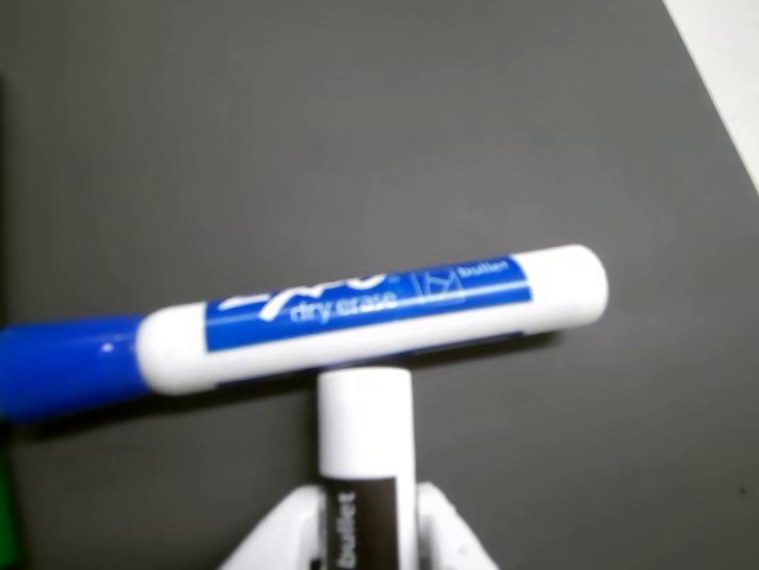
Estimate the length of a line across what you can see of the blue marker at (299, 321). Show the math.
True size ≈ 1.6 cm
Opposite edges: (294, 287), (306, 368)
Size in pixels = √((306 - 294)² + (368 - 287)²) = 82 px
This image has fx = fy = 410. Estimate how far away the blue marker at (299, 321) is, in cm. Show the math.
Depth = focal length × true size / size in pixels = 410 × 1.6 / 82 = 8.0 cm
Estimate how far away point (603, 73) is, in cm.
13.0
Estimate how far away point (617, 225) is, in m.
0.113
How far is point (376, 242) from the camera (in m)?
0.104
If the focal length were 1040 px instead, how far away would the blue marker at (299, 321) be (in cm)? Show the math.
Depth = focal length × true size / size in pixels = 1040 × 1.6 / 82 = 20.3 cm
